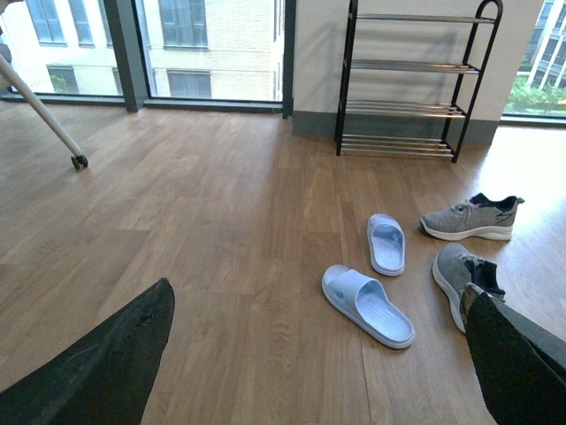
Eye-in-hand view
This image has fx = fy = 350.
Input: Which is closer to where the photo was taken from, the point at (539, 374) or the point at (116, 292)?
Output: point at (539, 374)
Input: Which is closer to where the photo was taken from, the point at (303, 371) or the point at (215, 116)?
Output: point at (303, 371)
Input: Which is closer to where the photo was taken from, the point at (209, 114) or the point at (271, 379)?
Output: point at (271, 379)
